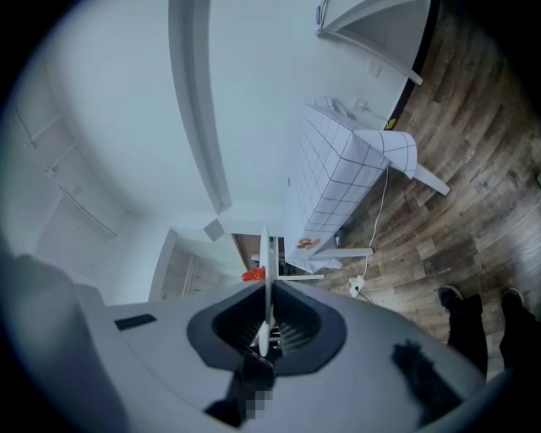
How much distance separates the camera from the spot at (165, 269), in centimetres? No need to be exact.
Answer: 124
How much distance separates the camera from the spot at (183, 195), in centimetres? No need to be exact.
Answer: 114
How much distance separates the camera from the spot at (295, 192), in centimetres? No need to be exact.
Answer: 71
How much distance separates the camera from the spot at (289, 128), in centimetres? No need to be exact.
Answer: 79
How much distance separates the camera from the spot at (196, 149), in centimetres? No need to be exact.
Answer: 82
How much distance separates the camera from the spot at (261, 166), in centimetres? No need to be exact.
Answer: 105
